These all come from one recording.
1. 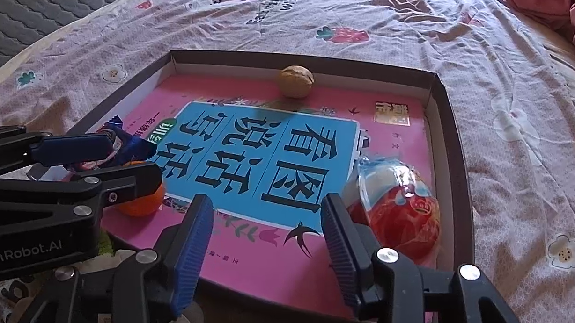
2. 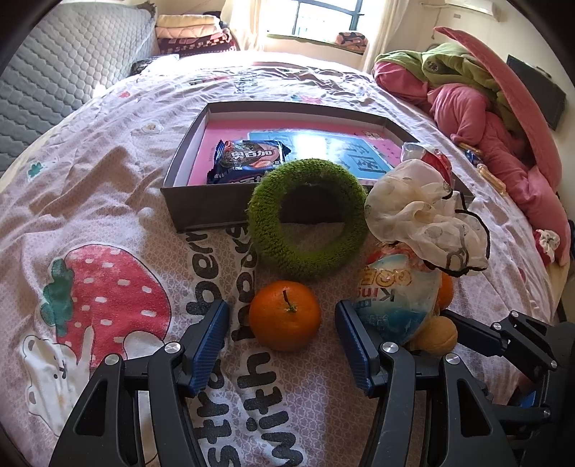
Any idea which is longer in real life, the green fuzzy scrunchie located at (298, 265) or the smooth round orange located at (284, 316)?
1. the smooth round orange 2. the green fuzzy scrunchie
2.
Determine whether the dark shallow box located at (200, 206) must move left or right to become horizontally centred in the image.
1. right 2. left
1.
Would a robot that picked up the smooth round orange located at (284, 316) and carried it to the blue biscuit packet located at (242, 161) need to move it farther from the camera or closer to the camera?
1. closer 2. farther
2.
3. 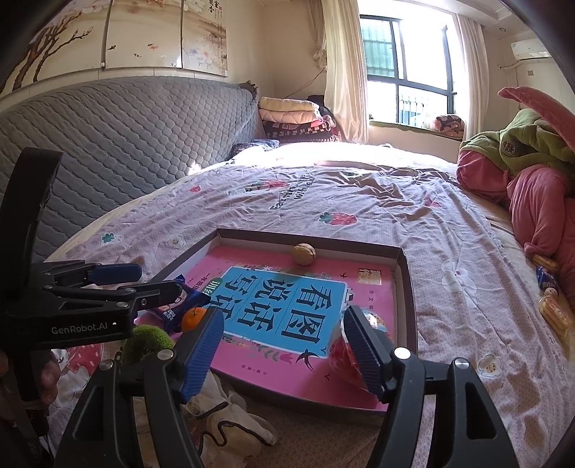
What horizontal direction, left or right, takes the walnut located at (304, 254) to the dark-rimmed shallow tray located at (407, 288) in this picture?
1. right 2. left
1.
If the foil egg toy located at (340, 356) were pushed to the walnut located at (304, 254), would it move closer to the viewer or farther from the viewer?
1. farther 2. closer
1.
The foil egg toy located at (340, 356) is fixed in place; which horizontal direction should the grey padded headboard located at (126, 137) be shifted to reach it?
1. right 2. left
1.
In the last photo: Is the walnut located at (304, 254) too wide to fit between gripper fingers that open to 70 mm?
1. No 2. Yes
1.
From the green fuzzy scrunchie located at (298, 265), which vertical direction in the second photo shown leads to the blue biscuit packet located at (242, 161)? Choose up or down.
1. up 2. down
1.
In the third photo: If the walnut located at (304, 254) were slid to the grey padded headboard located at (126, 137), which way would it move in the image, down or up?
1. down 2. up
2.
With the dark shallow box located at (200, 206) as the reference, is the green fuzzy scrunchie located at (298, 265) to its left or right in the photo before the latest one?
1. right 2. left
1.
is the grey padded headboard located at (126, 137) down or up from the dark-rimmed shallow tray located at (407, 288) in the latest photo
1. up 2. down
1.
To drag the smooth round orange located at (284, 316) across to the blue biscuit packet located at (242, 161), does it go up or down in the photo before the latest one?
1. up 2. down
1.
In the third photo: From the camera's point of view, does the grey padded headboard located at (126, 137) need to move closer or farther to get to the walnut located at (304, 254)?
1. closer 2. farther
1.
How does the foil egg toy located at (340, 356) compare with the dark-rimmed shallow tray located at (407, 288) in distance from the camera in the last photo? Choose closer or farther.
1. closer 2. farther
1.
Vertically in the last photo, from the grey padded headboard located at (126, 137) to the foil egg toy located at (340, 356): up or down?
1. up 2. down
2.
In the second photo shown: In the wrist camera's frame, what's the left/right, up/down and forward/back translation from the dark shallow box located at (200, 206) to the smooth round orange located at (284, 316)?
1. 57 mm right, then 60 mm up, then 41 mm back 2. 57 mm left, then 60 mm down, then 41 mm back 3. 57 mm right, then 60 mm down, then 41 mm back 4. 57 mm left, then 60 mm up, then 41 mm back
3.
